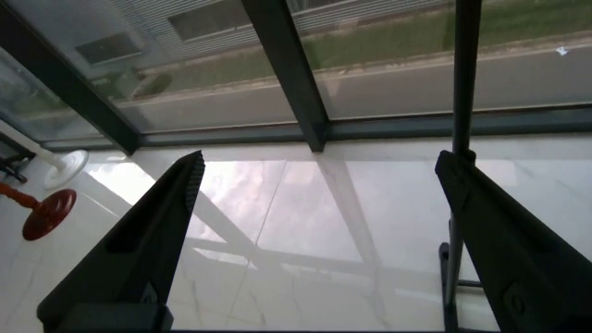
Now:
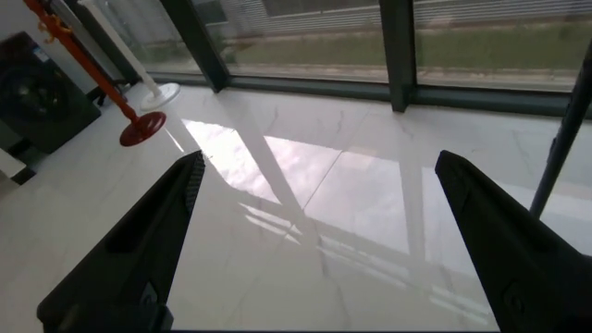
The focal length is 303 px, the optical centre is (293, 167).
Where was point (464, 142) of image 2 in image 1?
[383, 175]
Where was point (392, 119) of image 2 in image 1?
[313, 160]
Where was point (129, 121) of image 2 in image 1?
[29, 210]
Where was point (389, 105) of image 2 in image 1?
[307, 146]
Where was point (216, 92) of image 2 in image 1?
[129, 154]
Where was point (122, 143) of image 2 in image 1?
[26, 238]
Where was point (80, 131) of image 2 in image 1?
out of view
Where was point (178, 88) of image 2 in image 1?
[86, 155]
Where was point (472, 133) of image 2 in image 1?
[388, 163]
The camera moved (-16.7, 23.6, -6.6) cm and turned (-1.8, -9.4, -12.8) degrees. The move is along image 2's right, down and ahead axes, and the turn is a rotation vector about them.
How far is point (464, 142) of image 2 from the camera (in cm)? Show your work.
Match in image 1: (383, 175)
Lens distortion: small
With the camera's turn undone = (383, 175) rotated by (1.8, 9.4, 12.8) degrees = (437, 193)
Shift in y = 193 − 142 = 51 px
Pixels from centre = 193 − 167 = 26 px
Depth = (focal length × move down − pixels from centre × move ahead) / shift = (303 × 23.6 − 26 × (-6.6)) / 51 = (7150.8 − (-171.6)) / 51 = 7322.4 / 51 = 143.6 cm
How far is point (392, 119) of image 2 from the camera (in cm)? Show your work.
Match in image 1: (313, 160)
Lens distortion: small
With the camera's turn undone = (313, 160) rotated by (1.8, 9.4, 12.8) degrees = (366, 161)
Shift in y = 161 − 119 = 42 px
Pixels from centre = 161 − 167 = -6 px
Depth = (focal length × move down − pixels from centre × move ahead) / shift = (303 × 23.6 − (-6) × (-6.6)) / 42 = (7150.8 − 39.6) / 42 = 7111.2 / 42 = 169.3 cm
